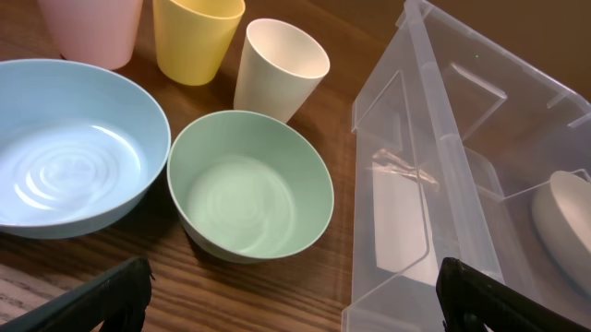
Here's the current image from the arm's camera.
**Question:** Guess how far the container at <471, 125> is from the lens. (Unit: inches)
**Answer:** 16.4 in

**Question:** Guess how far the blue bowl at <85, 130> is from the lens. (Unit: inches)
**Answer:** 8.6 in

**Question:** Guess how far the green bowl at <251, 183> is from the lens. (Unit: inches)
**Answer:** 10.0 in

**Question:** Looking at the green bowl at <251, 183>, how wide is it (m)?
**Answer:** 0.113 m

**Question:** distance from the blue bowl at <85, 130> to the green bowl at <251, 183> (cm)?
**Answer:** 12.9 cm

